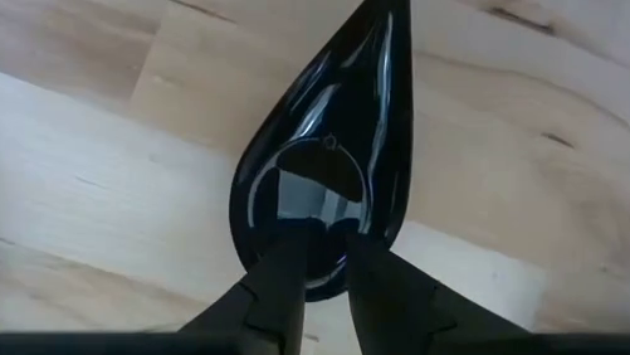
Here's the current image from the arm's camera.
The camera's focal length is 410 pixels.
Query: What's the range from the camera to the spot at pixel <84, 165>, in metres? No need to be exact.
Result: Roughly 0.12 metres from the viewpoint.
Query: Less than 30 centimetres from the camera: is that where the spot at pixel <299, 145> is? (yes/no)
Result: yes
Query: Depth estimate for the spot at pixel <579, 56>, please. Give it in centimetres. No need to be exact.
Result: Around 15 centimetres.
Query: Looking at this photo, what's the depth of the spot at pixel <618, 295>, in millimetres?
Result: The spot at pixel <618, 295> sits about 152 millimetres away.
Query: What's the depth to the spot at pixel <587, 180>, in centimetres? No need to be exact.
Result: About 15 centimetres from the camera.
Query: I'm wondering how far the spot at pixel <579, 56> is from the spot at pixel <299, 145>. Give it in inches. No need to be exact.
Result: Roughly 4 inches.
